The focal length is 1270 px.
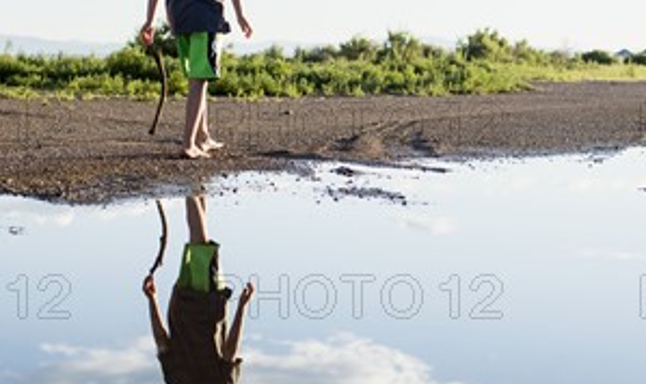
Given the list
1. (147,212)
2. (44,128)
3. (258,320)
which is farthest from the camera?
(44,128)

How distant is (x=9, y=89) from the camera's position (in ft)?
63.5

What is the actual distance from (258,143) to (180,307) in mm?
6823

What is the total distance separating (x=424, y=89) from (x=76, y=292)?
19727 millimetres

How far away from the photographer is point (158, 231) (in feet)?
21.8

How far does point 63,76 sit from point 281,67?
15.0 feet

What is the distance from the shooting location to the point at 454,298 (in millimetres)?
5169

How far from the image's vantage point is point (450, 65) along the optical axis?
30.3 m

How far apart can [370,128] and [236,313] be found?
9294 millimetres

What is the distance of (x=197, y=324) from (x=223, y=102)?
1407 cm

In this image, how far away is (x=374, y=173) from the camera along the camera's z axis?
9.66 m

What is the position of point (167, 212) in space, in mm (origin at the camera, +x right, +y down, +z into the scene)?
(-882, 115, 7322)

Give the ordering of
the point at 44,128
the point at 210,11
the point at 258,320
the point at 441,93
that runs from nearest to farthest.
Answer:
the point at 258,320 < the point at 210,11 < the point at 44,128 < the point at 441,93

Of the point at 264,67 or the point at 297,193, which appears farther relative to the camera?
the point at 264,67

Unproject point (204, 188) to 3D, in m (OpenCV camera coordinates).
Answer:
(-0.77, -0.02, 8.38)

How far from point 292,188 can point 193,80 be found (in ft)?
6.04

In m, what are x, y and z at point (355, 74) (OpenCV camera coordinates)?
(0.64, -2.34, 25.23)

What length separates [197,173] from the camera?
9159 millimetres

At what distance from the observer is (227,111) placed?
16.5 m

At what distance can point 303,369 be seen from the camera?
401 cm

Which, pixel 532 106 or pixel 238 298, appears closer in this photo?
pixel 238 298

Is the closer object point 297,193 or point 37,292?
point 37,292

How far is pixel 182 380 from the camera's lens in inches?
152
